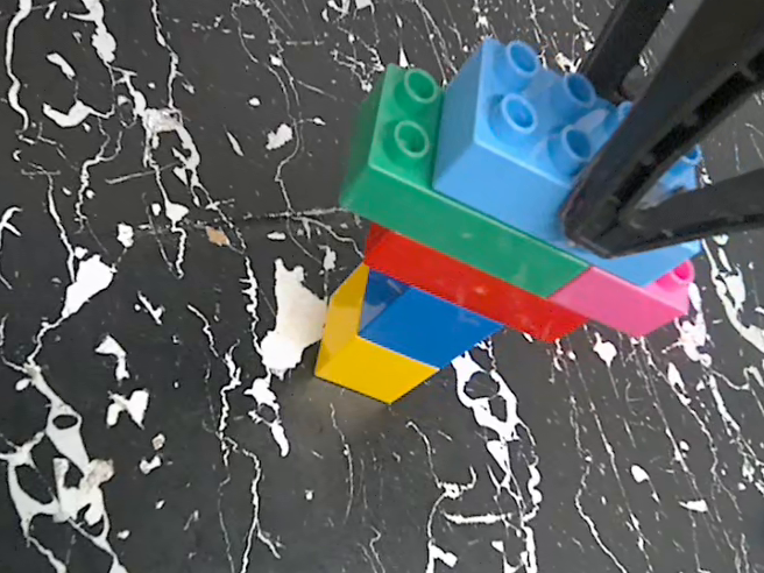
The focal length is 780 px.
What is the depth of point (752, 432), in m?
0.364
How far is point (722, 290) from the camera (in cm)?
39.3
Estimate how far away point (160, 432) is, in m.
0.253
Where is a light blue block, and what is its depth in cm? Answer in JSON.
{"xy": [528, 121], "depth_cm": 17.3}
